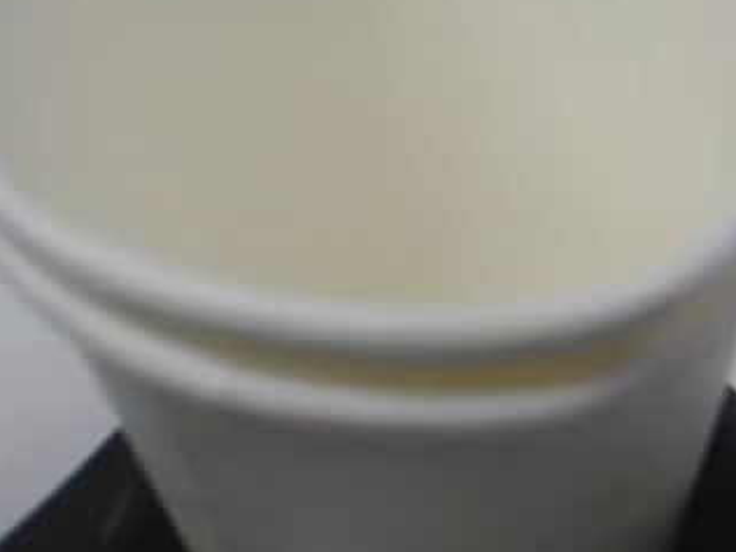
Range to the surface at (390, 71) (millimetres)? ~115 millimetres
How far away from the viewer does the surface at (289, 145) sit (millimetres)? ~117 millimetres
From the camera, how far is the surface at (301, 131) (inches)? ~4.6 inches
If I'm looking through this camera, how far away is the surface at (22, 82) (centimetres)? ~8.6 centimetres
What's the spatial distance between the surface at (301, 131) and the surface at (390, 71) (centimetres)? ~1.1 centimetres
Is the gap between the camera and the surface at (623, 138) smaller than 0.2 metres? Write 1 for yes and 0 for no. 1
